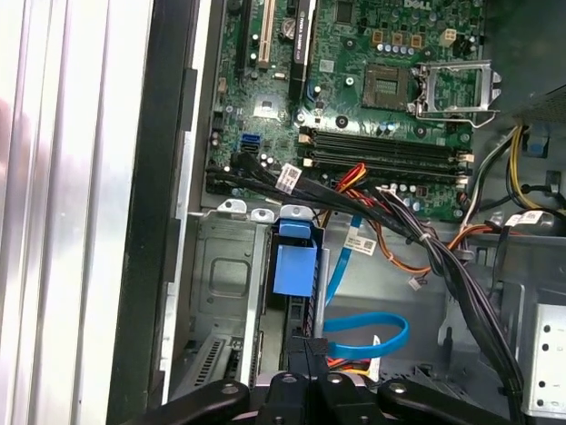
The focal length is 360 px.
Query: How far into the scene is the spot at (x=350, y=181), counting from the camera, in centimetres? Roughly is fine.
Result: 27 cm
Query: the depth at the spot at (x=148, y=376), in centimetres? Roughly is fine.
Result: 17 cm
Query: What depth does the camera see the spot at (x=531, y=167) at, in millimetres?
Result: 353 mm
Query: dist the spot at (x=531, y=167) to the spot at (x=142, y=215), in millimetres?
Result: 364 mm
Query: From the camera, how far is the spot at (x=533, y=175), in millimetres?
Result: 353 mm
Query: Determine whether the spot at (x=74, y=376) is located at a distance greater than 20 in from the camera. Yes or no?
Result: No
